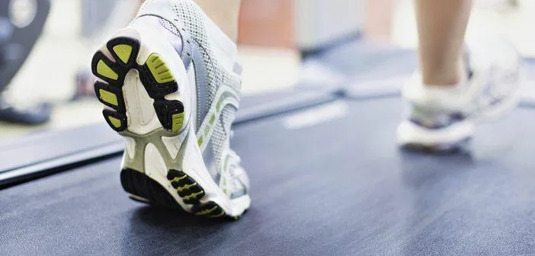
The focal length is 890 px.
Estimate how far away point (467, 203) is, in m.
0.921
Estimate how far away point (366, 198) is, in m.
0.934
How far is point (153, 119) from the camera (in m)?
0.788
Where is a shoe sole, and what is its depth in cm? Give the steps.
Pixel: (168, 129)
Endpoints: (110, 40), (195, 214)
Span in the image = sqrt((195 - 110)^2 + (214 - 40)^2) = 194 px
Real span: about 17.0 cm
Depth = focal length * real span / span in the image = 890 * 17.0 / 194 = 78.0 cm
